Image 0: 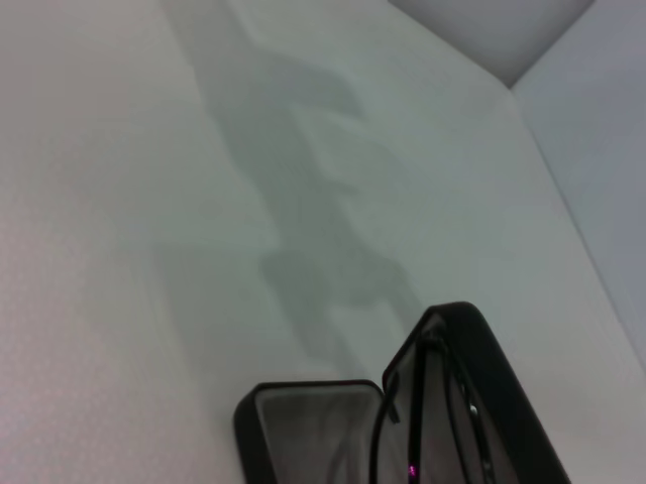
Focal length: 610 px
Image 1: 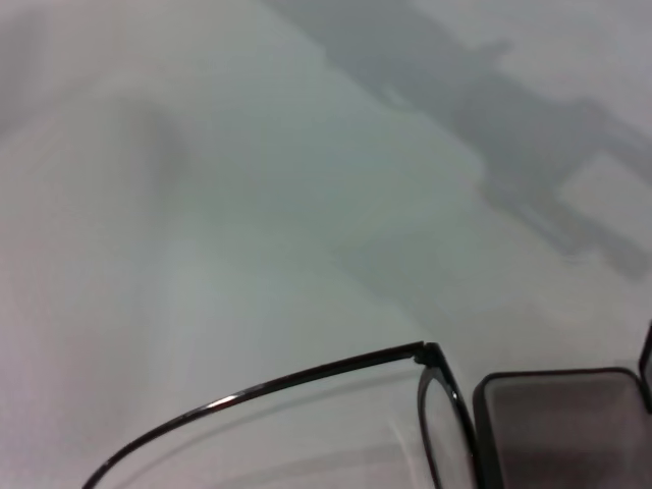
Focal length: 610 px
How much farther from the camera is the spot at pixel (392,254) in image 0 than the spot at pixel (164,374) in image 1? 8.1 centimetres
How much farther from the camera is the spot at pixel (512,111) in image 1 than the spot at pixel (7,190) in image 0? 13.0 centimetres
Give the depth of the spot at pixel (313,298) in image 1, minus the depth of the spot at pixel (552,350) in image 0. -11.0 centimetres
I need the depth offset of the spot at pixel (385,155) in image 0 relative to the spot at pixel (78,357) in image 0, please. 19.8 centimetres
